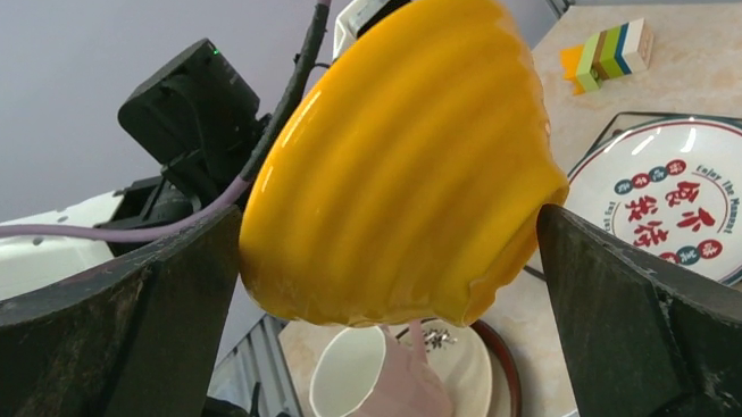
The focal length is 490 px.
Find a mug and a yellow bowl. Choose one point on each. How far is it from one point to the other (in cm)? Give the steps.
Mug: at (384, 391), depth: about 36.9 cm
Yellow bowl: at (408, 178), depth: about 12.4 cm
Gap in the image plane: about 17.7 cm
Depth gap = 36.9 - 12.4 = 24.5 cm
Total distance = sqrt(gap in the image plane^2 + depth gap^2) = sqrt(17.7^2 + 24.5^2) = 30.2 cm
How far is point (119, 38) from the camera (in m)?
0.619
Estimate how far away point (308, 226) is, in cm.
12.3
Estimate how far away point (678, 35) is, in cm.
59.6
